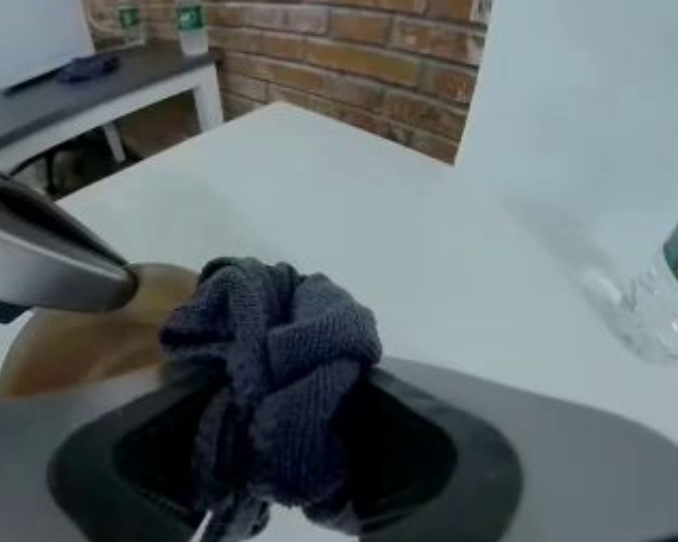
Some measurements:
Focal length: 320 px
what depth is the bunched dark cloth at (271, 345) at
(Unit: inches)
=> 3.7 in
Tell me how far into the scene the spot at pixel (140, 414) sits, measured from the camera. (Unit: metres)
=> 0.065 m
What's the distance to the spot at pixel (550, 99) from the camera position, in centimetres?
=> 22.2 cm
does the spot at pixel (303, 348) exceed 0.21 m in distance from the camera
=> No
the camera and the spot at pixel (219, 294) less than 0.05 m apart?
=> No
